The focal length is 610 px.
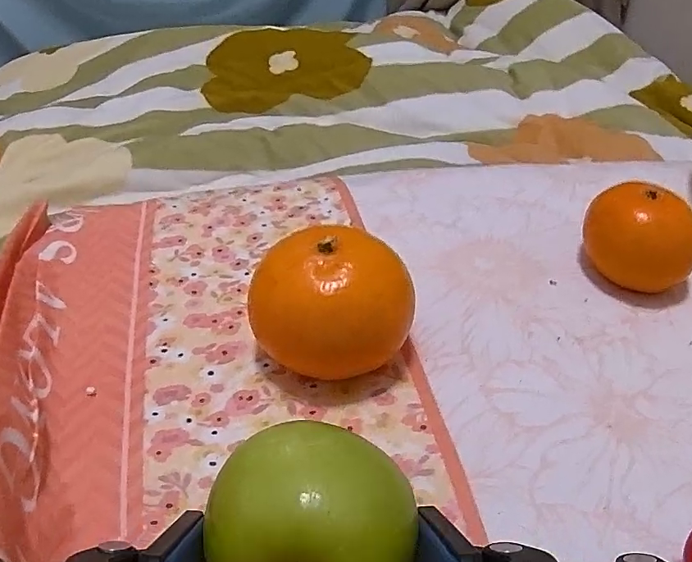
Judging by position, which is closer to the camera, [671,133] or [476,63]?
[671,133]

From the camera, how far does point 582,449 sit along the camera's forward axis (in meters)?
0.20

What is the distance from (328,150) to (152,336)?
0.55 m

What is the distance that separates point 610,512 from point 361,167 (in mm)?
575

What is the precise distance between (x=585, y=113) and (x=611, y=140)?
0.08 metres

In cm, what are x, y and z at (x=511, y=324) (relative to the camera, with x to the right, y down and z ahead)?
(7.1, 1.7, 25.6)

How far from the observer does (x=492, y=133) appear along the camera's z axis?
813 mm

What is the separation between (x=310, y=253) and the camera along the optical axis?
21.5 cm

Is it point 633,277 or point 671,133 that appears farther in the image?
point 671,133

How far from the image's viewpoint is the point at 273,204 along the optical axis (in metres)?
0.34

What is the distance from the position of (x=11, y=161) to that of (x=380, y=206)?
0.69 metres

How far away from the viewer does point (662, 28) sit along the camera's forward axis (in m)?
1.29

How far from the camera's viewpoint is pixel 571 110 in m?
0.86

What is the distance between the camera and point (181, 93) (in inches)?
35.76

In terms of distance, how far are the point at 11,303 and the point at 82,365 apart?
0.04 meters

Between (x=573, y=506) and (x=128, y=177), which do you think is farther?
(x=128, y=177)

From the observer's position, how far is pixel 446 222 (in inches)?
12.52

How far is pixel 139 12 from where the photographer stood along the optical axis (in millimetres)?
1319

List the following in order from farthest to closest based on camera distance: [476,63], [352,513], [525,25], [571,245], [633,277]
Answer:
[525,25] > [476,63] > [571,245] > [633,277] > [352,513]

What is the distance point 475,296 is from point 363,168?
46.5 cm

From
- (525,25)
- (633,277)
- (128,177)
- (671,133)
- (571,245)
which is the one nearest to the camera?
(633,277)

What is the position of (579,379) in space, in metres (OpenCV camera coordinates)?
(0.093, 0.037, 0.230)

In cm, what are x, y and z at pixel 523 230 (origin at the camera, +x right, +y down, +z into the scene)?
(9.3, -2.8, 31.2)
